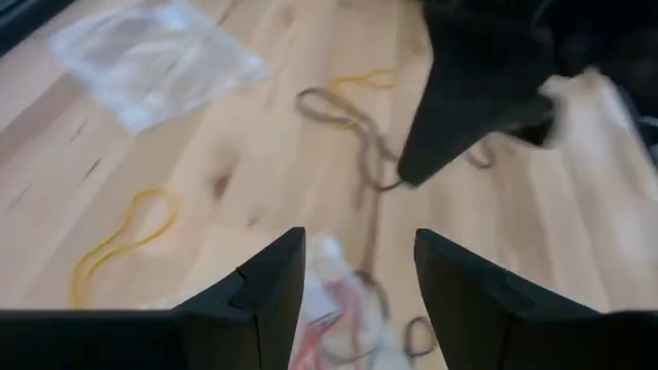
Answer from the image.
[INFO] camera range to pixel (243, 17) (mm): 408
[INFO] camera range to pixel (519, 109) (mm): 158
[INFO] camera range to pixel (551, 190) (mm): 365
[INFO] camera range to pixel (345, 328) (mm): 236
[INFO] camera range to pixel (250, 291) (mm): 64
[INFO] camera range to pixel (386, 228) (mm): 289
